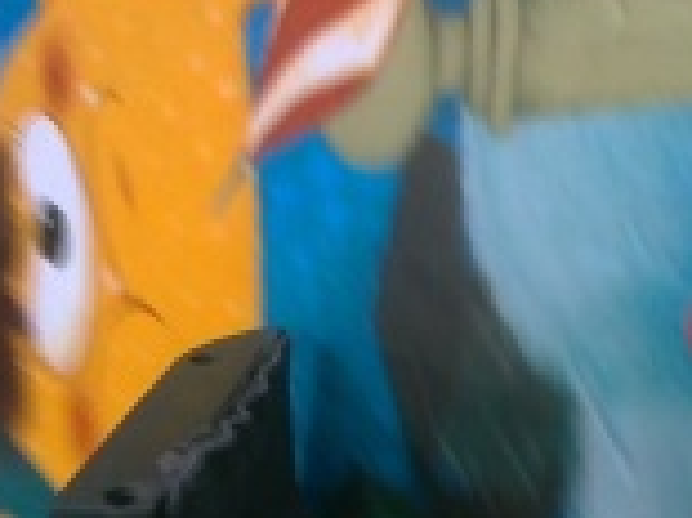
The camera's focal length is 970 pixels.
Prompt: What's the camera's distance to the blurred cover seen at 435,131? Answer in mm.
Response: 110

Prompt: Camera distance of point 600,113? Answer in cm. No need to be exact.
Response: 10

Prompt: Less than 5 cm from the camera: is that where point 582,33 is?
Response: no

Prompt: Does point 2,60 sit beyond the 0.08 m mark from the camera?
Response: yes

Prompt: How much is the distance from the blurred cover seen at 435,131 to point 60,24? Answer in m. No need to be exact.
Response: 0.07

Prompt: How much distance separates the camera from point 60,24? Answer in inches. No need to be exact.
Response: 6

